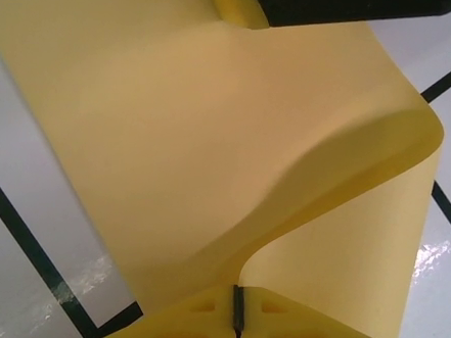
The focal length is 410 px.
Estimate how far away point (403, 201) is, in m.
0.11
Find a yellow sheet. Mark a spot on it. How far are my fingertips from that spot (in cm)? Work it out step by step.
Where the fingertips would meet: at (239, 307), depth ≈ 9.4 cm
Yellow sheet: at (205, 135), depth ≈ 10.8 cm
Forward = object depth - fingertip depth = 10.8 - 9.4 = 1.4 cm
Right of the fingertips ≈ -0.9 cm
Down from the fingertips ≈ -4.1 cm
Distance = √(forward² + right² + down²) = √(1.4² + (-0.9)² + (-4.1)²) = 4.4 cm
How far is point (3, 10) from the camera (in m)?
0.10
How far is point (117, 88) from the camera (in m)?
0.11
